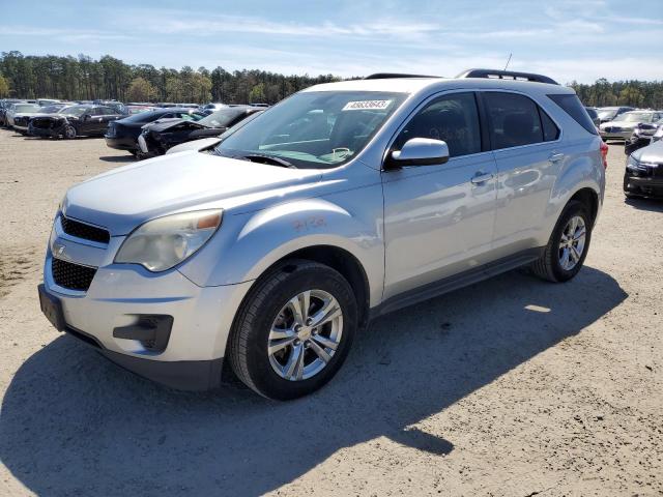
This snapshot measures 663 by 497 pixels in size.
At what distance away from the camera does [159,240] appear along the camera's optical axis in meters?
2.72

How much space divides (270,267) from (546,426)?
5.69 ft

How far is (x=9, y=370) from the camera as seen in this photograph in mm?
3439

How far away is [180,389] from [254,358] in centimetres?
41

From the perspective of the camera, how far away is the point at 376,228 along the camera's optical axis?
3305 mm

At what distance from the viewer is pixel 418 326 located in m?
4.25

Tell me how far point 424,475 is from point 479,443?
41 centimetres

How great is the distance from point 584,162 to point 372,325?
255 cm

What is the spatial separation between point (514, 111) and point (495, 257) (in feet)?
4.04

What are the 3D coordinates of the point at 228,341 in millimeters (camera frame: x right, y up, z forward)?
(-542, -488, 2871)

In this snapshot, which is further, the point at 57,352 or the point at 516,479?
the point at 57,352

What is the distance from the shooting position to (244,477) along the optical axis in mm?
2553

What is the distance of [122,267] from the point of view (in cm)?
269

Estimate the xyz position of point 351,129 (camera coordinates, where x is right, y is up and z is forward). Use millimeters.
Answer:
(134, 788, 3627)

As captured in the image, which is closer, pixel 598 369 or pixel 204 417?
pixel 204 417

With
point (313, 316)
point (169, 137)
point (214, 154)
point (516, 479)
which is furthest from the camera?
point (169, 137)

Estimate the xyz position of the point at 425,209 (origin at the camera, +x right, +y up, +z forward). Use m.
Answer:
(0.61, 0.25, 3.57)

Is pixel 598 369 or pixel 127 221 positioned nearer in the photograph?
pixel 127 221

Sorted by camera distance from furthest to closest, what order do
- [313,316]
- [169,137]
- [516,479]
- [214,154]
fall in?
1. [169,137]
2. [214,154]
3. [313,316]
4. [516,479]

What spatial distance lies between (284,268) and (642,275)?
4295 millimetres

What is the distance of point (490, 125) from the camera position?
421 centimetres

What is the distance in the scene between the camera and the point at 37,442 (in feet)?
9.04

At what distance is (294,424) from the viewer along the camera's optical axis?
296 centimetres
